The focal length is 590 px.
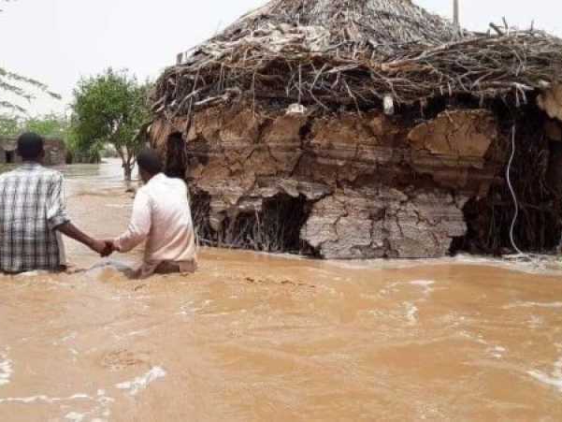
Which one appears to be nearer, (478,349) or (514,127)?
(478,349)

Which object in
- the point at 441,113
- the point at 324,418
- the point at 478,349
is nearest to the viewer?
the point at 324,418

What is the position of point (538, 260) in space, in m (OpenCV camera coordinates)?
(2.84, 0.55, 6.61)

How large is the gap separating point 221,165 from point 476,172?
2959 mm

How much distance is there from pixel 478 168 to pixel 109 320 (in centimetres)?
451

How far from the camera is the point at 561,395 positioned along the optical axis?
2.76 meters

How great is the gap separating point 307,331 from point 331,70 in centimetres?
364

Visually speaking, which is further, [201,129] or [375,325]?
[201,129]

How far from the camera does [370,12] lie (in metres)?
7.69

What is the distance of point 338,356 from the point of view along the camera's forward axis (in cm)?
320

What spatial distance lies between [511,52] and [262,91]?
2739 millimetres

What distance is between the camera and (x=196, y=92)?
285 inches

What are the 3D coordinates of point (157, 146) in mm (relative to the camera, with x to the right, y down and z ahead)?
(-1659, -867, 7807)

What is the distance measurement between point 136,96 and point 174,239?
19153mm

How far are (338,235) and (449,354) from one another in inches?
130

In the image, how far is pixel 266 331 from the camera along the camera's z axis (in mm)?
3578

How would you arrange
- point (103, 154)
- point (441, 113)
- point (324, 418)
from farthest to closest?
point (103, 154) → point (441, 113) → point (324, 418)

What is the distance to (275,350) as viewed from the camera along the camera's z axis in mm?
3252

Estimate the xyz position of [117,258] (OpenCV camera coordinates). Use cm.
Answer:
(-179, 52, 634)

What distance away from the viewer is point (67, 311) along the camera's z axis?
390cm

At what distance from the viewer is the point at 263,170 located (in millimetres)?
6896

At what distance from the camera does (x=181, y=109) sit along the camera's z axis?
24.5 ft

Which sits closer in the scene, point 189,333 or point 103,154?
point 189,333
